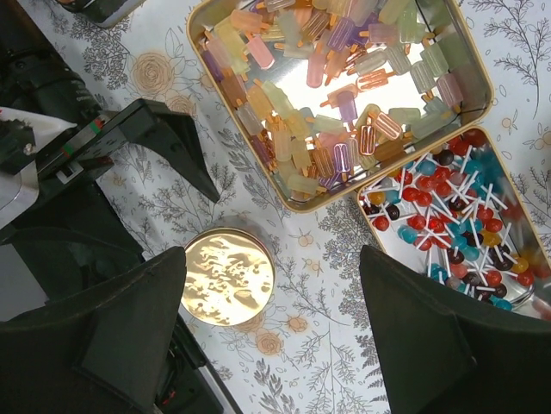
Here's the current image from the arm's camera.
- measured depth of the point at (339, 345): 0.364 metres
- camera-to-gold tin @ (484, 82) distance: 0.259 metres
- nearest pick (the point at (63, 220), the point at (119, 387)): The point at (119, 387)
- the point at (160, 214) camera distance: 0.347 metres
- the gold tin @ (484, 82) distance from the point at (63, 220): 0.343 metres
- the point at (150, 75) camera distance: 0.320 metres
